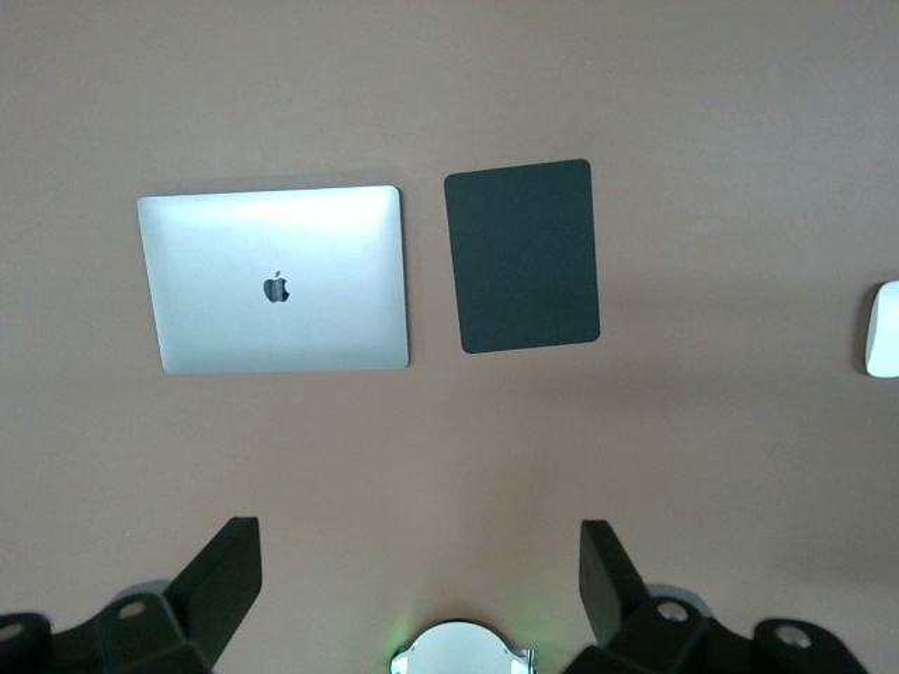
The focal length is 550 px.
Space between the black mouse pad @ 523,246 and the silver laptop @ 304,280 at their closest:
52mm
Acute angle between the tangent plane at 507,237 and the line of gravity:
90°
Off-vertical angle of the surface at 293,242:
89°
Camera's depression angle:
78°
